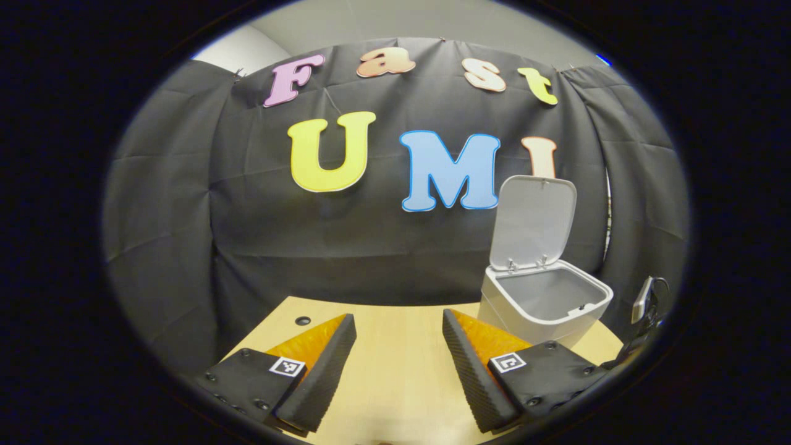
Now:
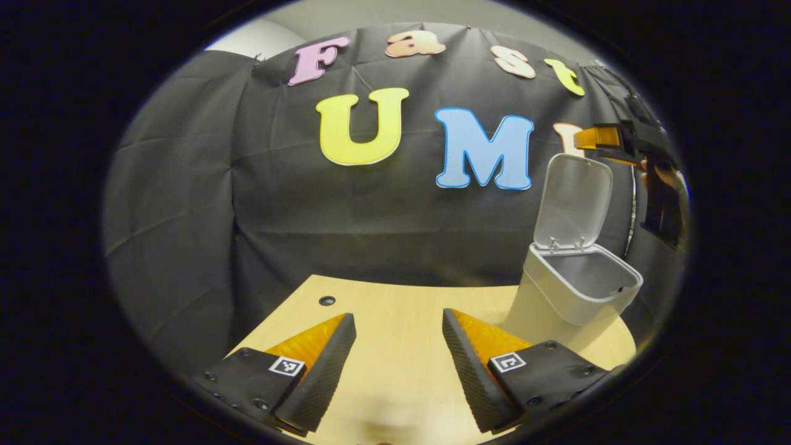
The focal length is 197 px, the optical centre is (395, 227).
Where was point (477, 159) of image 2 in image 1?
[442, 182]
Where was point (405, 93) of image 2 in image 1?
[372, 116]
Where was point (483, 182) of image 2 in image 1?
[449, 203]
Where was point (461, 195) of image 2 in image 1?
[429, 217]
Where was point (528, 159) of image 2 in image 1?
[494, 178]
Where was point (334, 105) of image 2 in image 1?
[304, 130]
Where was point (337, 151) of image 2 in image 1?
[307, 177]
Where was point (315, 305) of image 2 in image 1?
[292, 324]
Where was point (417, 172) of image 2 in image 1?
[385, 196]
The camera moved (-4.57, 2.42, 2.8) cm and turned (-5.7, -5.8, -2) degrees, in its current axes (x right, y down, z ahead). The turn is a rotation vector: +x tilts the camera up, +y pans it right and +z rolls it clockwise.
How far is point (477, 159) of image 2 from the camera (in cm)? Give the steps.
In image 1: (442, 182)
Lens distortion: too large to triangulate
Depth ≈ 65.2 cm
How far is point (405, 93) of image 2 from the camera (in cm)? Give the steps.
In image 1: (372, 116)
Lens distortion: too large to triangulate
Depth ≈ 61.4 cm
